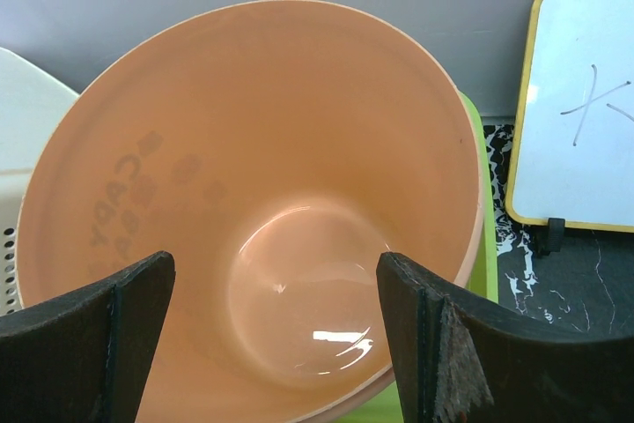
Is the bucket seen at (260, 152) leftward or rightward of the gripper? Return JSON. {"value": "left"}
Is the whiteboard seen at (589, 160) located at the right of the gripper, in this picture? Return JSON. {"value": true}
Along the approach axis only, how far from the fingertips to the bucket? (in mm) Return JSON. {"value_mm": 187}
